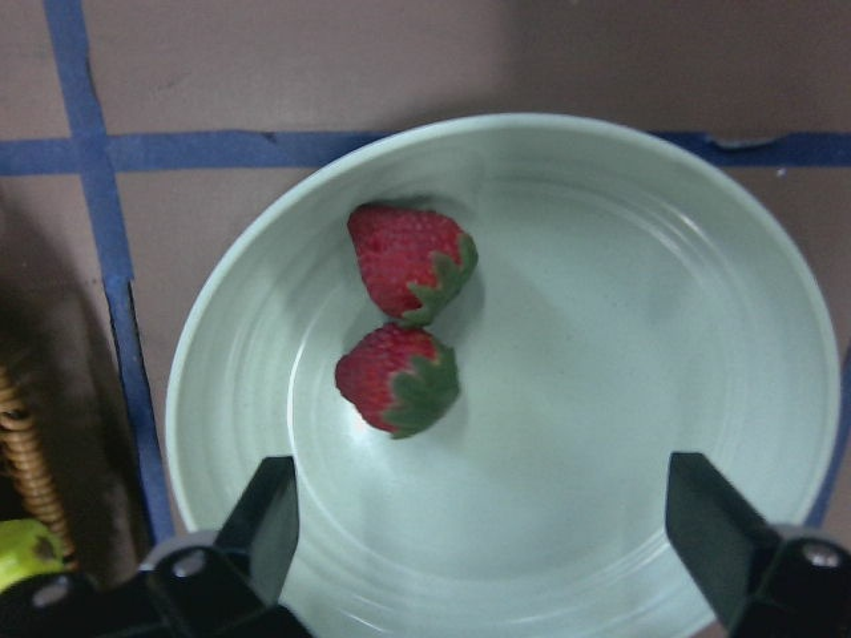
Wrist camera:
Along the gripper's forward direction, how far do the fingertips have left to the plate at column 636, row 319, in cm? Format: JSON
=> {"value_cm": 3.8}
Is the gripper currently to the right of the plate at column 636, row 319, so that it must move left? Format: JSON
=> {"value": false}
